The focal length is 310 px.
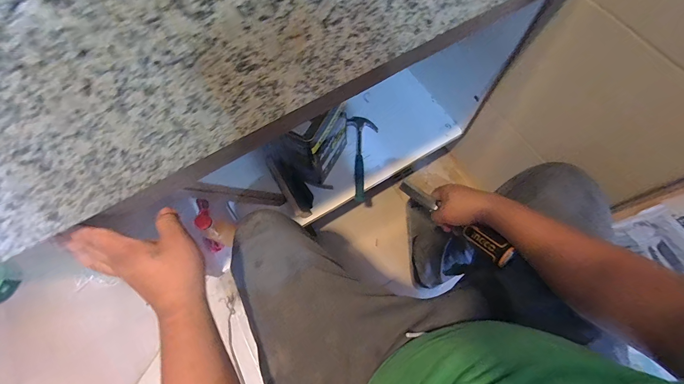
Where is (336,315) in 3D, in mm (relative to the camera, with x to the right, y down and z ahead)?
(-8, 163, 402)

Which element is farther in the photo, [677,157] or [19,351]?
[19,351]

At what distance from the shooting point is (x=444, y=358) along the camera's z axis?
1.018 feet

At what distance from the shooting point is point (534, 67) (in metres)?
0.60

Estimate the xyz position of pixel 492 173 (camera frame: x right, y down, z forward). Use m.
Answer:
(0.424, -0.052, 0.861)

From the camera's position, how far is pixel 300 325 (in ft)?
1.28

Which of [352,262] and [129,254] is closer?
[129,254]

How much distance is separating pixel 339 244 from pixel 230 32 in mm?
778

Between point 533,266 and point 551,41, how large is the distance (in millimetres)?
404

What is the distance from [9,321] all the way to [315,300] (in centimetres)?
109.6

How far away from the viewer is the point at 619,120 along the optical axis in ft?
1.78

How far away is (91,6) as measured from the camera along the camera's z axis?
168 mm

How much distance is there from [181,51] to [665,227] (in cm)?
58.7

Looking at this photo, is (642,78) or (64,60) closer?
(64,60)

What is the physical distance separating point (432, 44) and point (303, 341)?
0.72 metres

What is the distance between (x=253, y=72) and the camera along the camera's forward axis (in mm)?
265

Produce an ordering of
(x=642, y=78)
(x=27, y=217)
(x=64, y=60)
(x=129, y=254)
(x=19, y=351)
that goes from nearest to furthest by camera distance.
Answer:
(x=64, y=60) → (x=27, y=217) → (x=129, y=254) → (x=642, y=78) → (x=19, y=351)

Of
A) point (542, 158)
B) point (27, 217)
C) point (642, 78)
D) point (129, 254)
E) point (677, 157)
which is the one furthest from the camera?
point (542, 158)

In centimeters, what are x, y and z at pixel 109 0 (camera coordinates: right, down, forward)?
(-12.9, -10.7, 17.0)

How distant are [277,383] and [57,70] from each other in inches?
14.76

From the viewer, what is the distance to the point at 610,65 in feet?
1.58

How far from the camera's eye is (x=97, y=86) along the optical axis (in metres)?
0.20

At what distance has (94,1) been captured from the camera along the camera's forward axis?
16.6 cm
